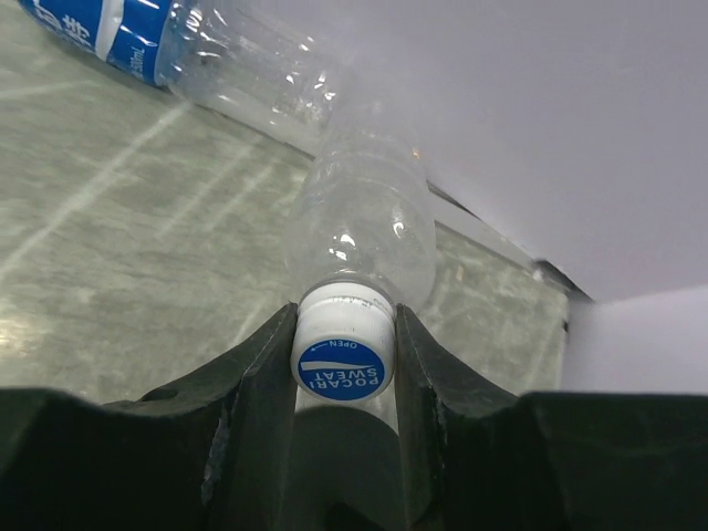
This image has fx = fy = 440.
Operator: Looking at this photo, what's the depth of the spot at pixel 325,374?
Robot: Roughly 12.1cm
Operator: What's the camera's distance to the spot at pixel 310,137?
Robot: Roughly 30.0cm
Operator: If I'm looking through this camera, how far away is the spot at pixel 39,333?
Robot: Roughly 21.0cm
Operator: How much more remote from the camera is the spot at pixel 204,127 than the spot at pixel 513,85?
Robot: Roughly 3.9cm
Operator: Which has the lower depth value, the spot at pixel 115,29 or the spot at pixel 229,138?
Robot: The spot at pixel 115,29
